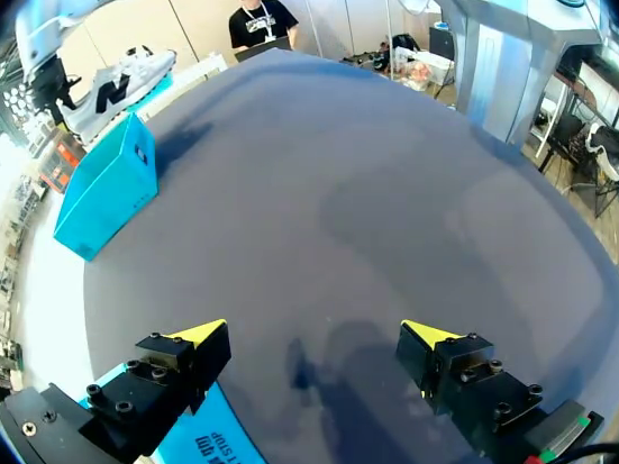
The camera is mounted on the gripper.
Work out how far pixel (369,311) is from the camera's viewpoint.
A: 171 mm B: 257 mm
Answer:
B: 257 mm
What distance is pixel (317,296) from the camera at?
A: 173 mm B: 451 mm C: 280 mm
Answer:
C: 280 mm
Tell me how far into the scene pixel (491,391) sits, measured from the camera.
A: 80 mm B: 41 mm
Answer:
B: 41 mm
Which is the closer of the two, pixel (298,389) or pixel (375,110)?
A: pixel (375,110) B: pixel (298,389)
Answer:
B: pixel (298,389)
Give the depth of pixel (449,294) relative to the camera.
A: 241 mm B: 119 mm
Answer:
A: 241 mm
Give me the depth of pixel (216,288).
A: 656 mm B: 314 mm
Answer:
B: 314 mm
